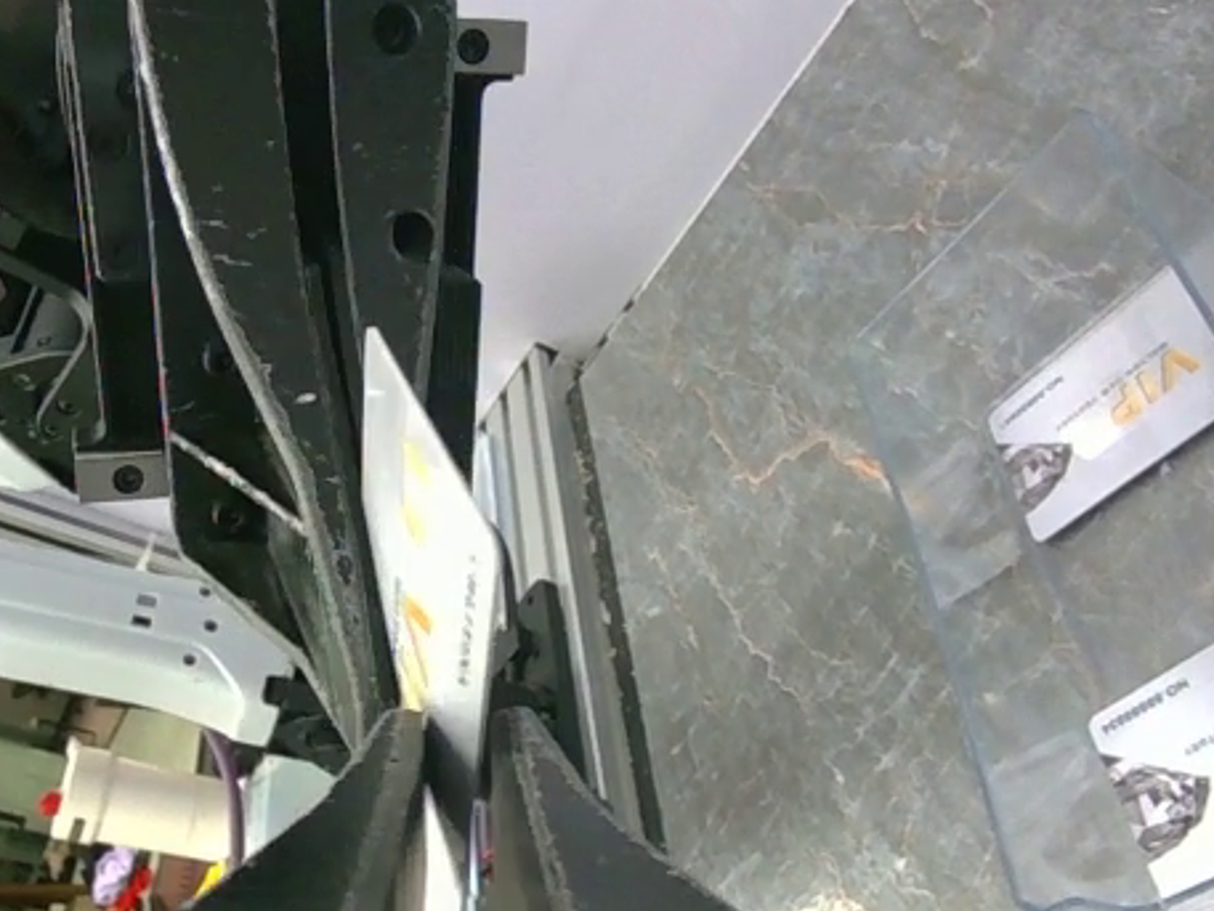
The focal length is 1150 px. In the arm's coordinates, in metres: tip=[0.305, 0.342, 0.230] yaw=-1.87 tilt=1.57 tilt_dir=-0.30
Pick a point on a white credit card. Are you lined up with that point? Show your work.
White credit card: pixel (1135, 386)
Going straight down, the gripper lands at: (461, 728)
Error right in the picture ≈ 0.021 m
Error up in the picture ≈ 0.183 m
Picture right, in the arm's axes = (cos(yaw), sin(yaw)) = (cos(-1.87), sin(-1.87)) = (-0.295, -0.956)
Picture up, in the arm's axes = (-sin(yaw), cos(yaw)) = (0.956, -0.295)
Move = error right × picture right + error up × picture up = 0.021 × (-0.295, -0.956) + 0.183 × (0.956, -0.295) = (0.169, -0.074) m
New position = tip + move = (0.305, 0.342) + (0.169, -0.074) = (0.474, 0.268) m
Distance to move = √(0.169² + (-0.074)²) = 0.184 m
Lined up (within 0.02 m)? 0.184 ≥ 0.02, so no
